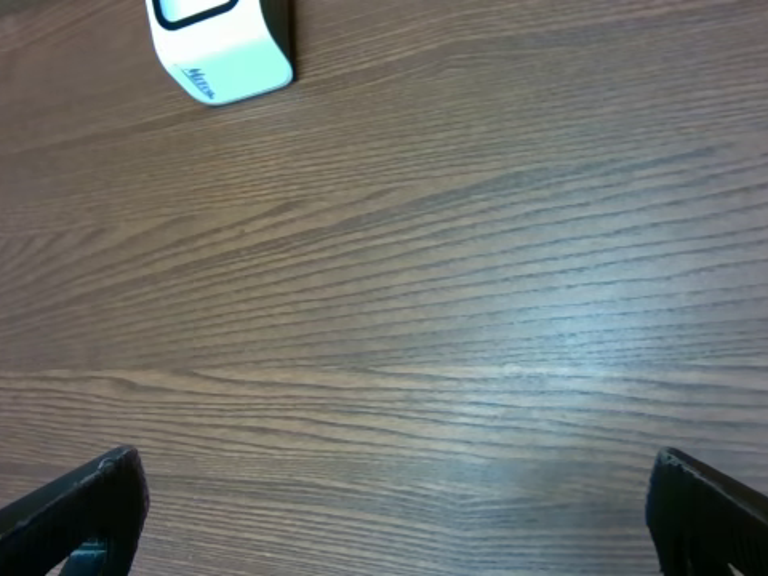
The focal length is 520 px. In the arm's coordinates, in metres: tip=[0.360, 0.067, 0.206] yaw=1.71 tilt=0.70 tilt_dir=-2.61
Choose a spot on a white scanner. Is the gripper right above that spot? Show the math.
White scanner: pixel (223, 39)
Going straight down, the gripper lands at: (513, 422)
Gap right in the picture: about -0.178 m
Gap up in the picture: about 0.252 m
Picture right, in the arm's axes = (cos(yaw), sin(yaw)) = (cos(1.71), sin(1.71)) = (-0.139, 0.990)
Picture up, in the arm's axes = (-sin(yaw), cos(yaw)) = (-0.990, -0.139)
Move = gap right * picture right + gap up * picture up = -0.178 * (-0.139, 0.990) + 0.252 * (-0.990, -0.139) = (-0.225, -0.211) m
Goal = tip + move = (0.360, 0.067) + (-0.225, -0.211) = (0.135, -0.144) m
Distance to move = sqrt((-0.225)^2 + (-0.211)^2) = 0.308 m
Lined up (within 0.02 m)? 0.308 >= 0.02, so no
